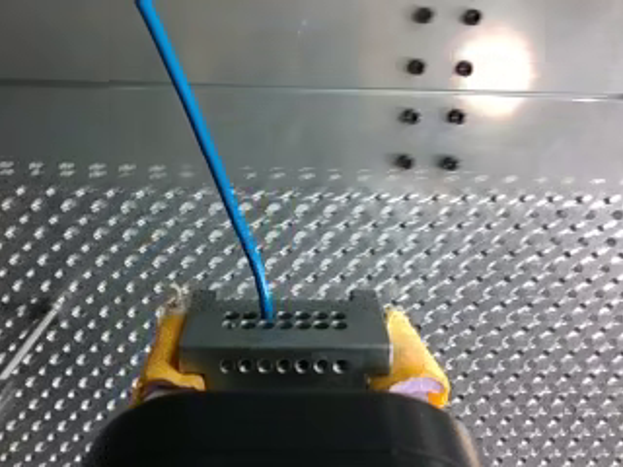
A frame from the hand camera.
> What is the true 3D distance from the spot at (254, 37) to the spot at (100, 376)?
roughly 10.7 inches
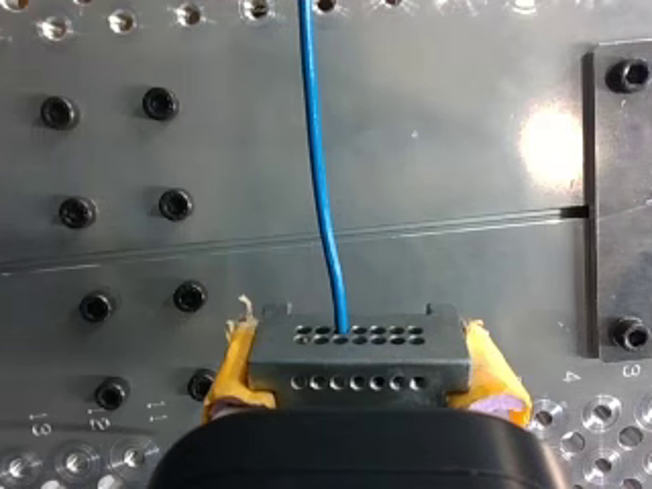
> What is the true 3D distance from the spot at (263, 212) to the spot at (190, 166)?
roughly 1.0 inches
